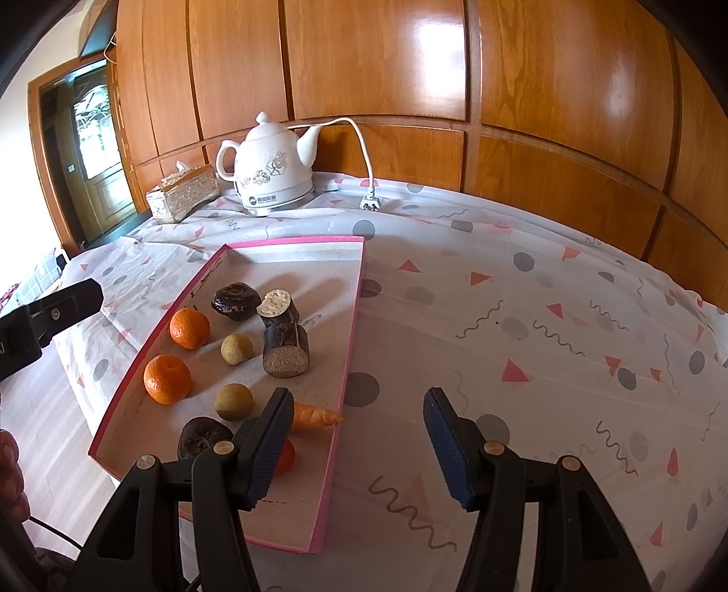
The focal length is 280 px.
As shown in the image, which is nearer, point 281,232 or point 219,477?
point 219,477

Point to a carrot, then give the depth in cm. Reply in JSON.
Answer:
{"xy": [316, 417], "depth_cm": 15.1}

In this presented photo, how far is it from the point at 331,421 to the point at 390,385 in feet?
0.23

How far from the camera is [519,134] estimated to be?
327 mm

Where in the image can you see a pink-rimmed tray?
[347,328]

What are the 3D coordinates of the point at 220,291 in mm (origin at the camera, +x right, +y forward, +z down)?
(-134, 249, -26)

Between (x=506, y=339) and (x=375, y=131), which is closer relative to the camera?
(x=506, y=339)

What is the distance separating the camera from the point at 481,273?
1.023 feet

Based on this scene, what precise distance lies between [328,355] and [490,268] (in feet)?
0.76

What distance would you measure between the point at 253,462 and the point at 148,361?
20.9cm

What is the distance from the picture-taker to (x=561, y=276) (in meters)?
0.30

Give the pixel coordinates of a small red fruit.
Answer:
(287,458)

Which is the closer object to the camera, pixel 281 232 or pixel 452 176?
pixel 281 232

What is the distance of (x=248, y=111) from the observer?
520 millimetres

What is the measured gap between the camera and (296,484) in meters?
0.15

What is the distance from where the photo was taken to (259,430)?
0.08m

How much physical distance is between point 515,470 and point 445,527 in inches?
4.05

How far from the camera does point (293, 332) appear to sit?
198mm

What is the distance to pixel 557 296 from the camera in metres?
0.28

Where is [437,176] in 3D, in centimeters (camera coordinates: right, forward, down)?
(14.4, 45.0, -25.7)
